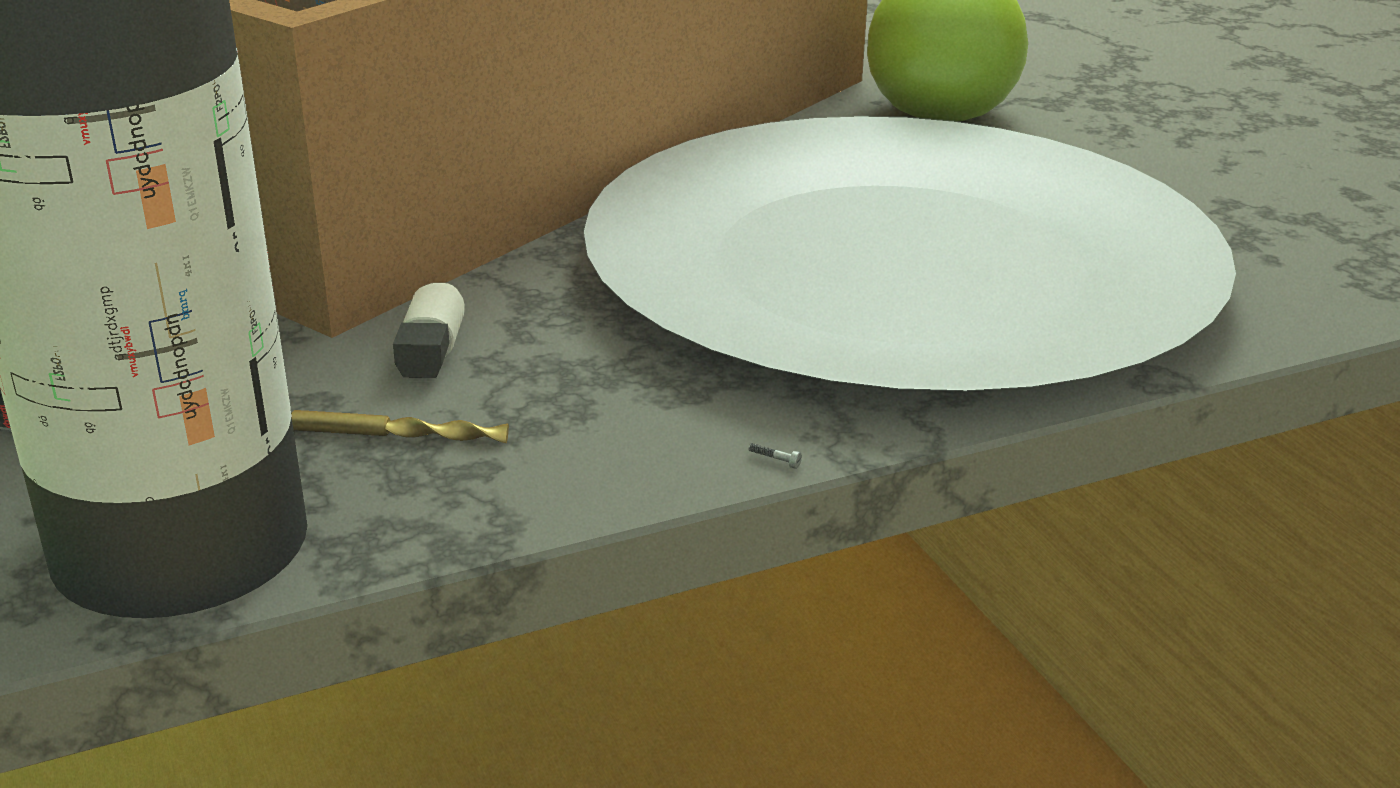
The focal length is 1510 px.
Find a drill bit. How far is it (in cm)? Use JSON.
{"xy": [393, 426], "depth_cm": 51.1}
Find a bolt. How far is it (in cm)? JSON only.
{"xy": [778, 455], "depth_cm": 50.0}
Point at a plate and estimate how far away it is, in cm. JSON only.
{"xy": [909, 253], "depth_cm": 63.5}
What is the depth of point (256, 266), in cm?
41.0
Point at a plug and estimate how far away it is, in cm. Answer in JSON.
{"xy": [428, 330], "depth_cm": 54.7}
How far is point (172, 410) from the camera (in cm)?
40.0
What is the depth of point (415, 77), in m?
0.566
